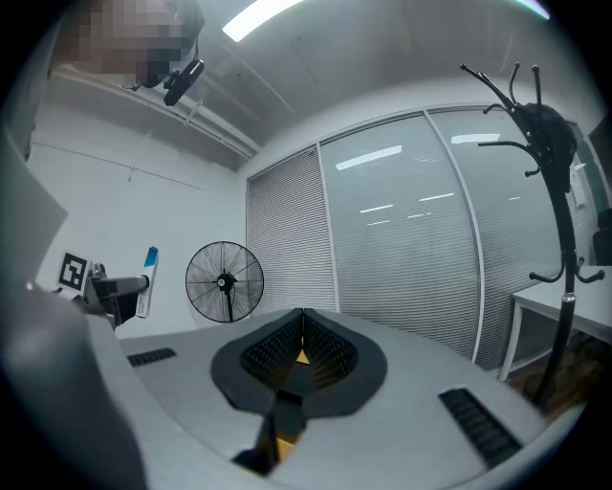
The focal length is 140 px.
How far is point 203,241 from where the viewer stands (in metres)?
1.419

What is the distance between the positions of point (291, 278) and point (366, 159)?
49.42 inches

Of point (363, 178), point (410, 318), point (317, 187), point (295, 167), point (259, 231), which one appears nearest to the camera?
point (410, 318)

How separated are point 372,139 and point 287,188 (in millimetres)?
936

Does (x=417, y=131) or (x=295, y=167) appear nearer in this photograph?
(x=417, y=131)

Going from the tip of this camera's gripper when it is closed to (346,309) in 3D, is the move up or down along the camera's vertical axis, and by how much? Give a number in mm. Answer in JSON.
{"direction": "down", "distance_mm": 487}

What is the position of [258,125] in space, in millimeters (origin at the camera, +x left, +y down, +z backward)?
(717, -1751, -1781)

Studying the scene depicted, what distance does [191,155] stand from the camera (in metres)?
1.390

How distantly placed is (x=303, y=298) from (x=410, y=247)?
96.3 cm

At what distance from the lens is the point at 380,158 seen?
1.000 m

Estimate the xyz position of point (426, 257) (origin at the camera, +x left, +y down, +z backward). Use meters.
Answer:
(-0.816, 0.113, -0.811)

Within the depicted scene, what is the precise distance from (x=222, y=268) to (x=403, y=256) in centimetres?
152.1

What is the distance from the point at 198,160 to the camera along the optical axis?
1.465 metres

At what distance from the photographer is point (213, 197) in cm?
160.3

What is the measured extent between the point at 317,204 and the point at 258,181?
0.926 metres

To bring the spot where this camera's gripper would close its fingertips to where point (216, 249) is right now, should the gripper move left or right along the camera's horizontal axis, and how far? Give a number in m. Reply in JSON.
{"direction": "left", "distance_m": 0.839}

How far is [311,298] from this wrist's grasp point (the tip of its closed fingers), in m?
1.196

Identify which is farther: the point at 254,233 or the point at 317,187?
the point at 254,233

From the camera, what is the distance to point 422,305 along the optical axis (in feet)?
2.586

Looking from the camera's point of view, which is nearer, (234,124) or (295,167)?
(295,167)

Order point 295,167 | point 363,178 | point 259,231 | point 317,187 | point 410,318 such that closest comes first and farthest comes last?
point 410,318
point 363,178
point 317,187
point 295,167
point 259,231

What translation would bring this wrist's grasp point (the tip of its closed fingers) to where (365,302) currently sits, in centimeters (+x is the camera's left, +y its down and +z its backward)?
(-45.6, 41.0, -88.3)

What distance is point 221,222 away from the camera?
164.0cm

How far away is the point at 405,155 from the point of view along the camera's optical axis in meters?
0.897

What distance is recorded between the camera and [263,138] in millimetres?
1722

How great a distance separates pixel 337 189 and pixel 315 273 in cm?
73.6

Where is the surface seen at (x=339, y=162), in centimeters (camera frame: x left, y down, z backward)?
(-30.2, -70.6, -117.3)
